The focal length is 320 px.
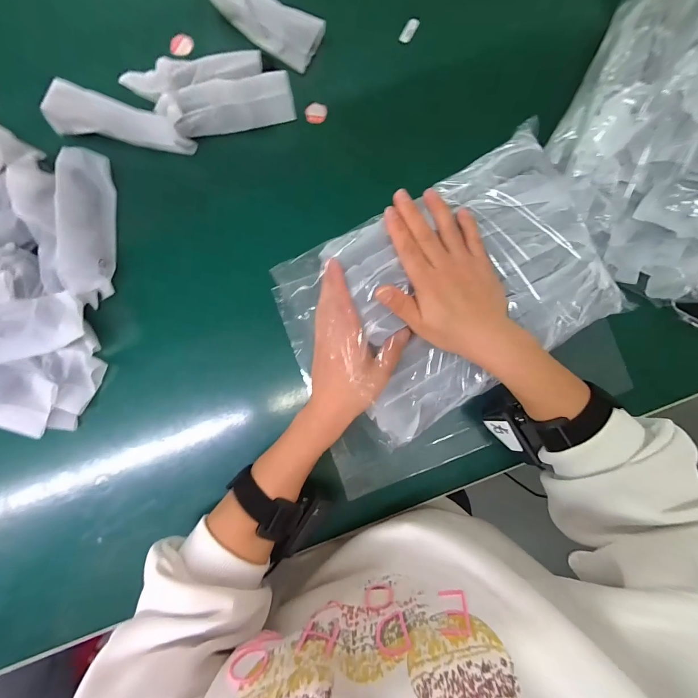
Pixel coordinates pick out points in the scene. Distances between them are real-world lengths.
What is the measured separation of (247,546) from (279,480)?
0.057 meters

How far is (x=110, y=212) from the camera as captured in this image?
35.2 centimetres

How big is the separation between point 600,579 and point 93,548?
0.473m

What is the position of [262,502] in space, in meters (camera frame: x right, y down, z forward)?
(-0.076, 0.135, 0.283)

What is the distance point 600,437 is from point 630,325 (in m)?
0.396

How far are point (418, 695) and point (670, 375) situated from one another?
530mm

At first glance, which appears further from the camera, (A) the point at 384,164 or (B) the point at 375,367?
(A) the point at 384,164

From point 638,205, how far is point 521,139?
128 millimetres

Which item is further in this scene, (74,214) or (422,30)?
(422,30)

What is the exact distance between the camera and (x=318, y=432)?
29.4cm

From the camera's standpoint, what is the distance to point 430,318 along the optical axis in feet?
0.947

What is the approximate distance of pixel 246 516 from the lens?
0.914 ft

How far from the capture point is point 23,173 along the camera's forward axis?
31.0 cm

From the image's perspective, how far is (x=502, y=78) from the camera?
352mm

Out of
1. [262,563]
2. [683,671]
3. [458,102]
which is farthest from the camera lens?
[458,102]

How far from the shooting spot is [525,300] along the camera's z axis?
0.309m

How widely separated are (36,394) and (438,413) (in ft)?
1.344

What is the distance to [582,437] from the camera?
26.1 centimetres

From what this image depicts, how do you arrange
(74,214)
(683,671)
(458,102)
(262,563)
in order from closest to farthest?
1. (683,671)
2. (262,563)
3. (74,214)
4. (458,102)

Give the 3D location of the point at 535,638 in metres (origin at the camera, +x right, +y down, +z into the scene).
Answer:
(0.108, 0.168, 0.188)

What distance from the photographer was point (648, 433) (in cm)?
26.7

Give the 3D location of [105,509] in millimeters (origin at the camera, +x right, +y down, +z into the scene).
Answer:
(-262, 173, 346)

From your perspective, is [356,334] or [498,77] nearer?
[356,334]
